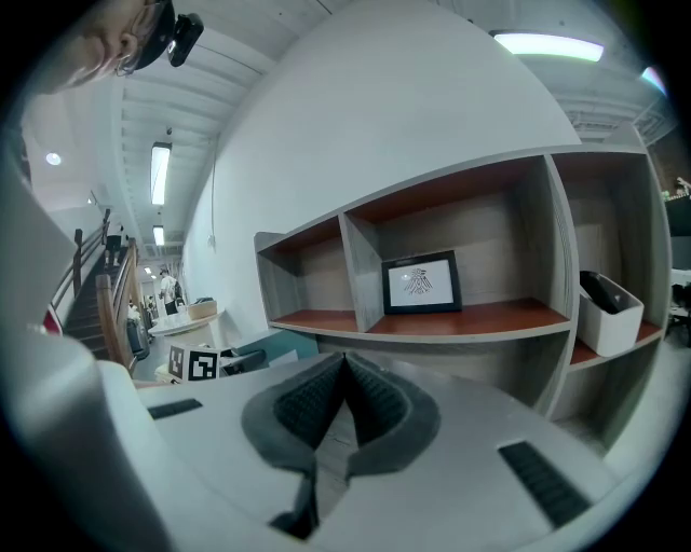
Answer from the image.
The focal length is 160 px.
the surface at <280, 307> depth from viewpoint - 0.467 metres
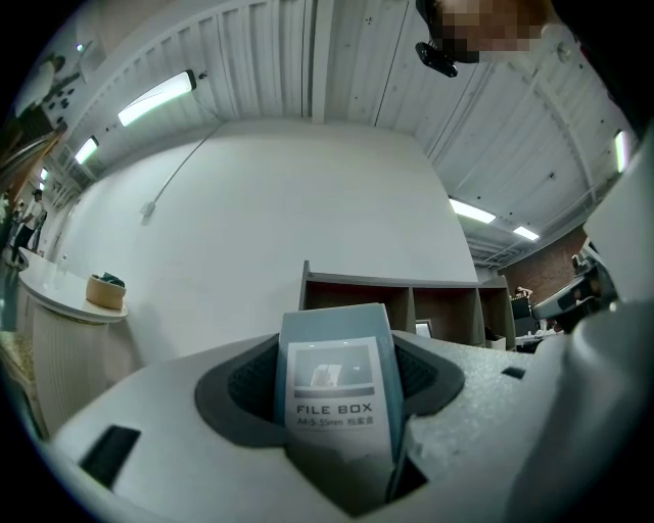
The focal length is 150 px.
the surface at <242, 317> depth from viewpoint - 0.474 metres
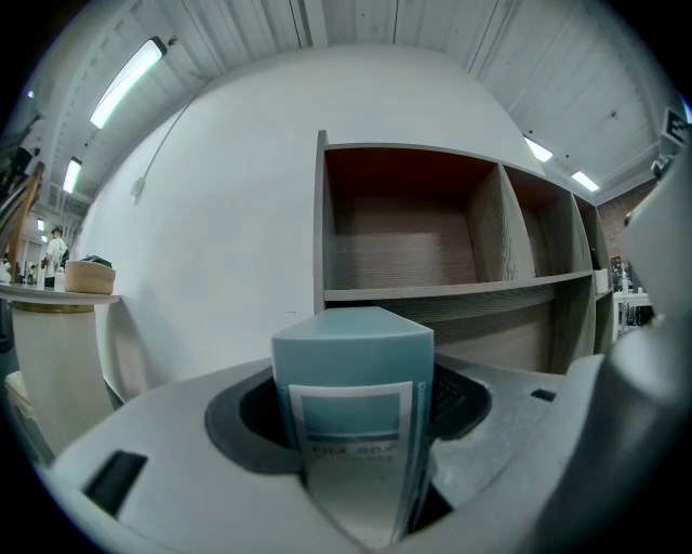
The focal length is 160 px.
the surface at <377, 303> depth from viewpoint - 0.193 metres
